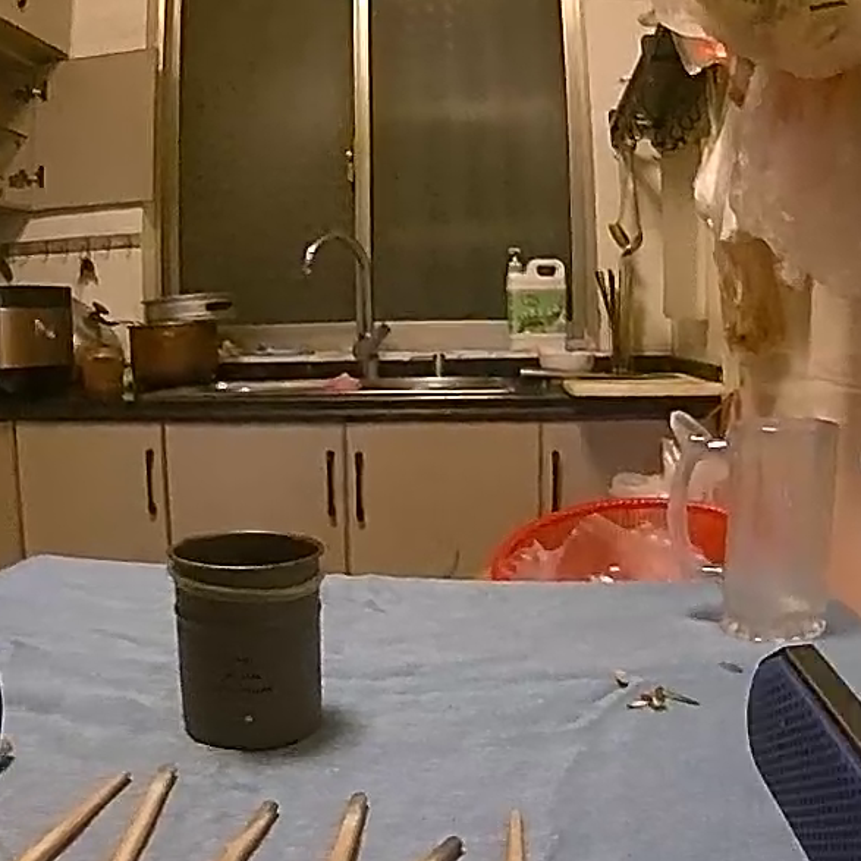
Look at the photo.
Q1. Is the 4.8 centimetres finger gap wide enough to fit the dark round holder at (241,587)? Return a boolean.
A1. False

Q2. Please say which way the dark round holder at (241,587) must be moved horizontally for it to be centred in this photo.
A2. Right

